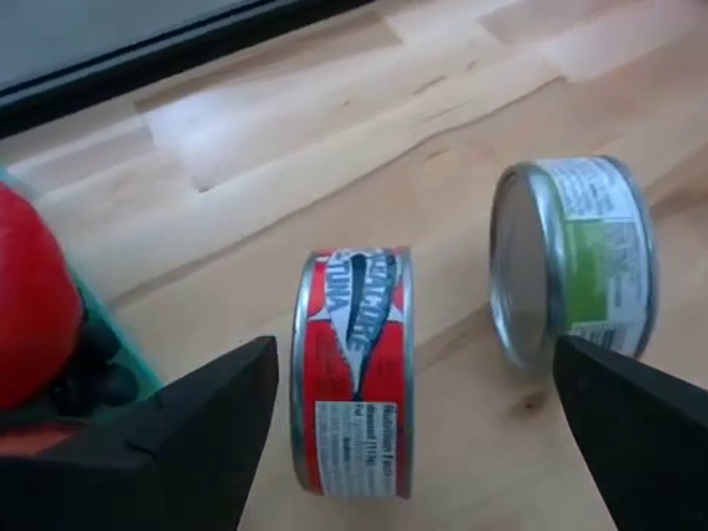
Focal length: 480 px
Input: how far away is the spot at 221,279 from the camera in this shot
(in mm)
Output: 241 millimeters.
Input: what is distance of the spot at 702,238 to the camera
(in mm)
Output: 242 millimeters.
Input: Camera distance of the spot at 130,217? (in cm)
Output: 26.0 centimeters.
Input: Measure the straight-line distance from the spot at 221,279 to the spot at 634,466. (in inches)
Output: 7.9 inches.
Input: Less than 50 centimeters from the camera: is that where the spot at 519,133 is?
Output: Yes.
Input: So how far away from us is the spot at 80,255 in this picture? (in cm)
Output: 25.0 centimeters.
